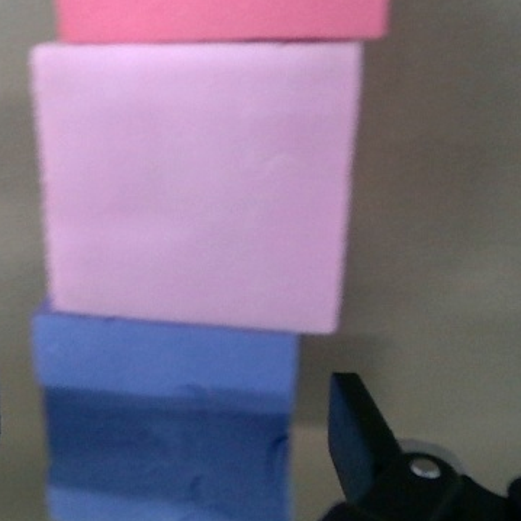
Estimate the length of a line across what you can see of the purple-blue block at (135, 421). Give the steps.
Real span ≈ 5.8 cm
Endpoints: (45, 417), (289, 428)
Apparent span = √((289 - 45)² + (428 - 417)²) = 244 px
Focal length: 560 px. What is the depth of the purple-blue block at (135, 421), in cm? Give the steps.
Distance = focal length × real span / apparent span = 560 × 5.8 / 244 = 13.3 cm
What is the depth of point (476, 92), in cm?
15.1
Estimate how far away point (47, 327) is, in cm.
12.6
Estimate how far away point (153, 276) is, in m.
0.119
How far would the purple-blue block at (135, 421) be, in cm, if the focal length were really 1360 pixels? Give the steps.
Distance = focal length × real span / apparent span = 1360 × 5.8 / 244 = 32.3 cm
